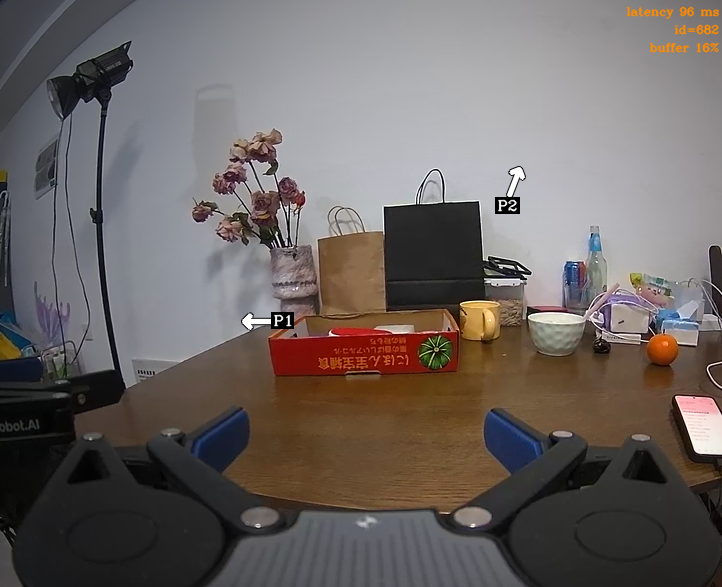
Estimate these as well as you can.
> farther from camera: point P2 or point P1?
point P1
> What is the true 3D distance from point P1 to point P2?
39.5 inches
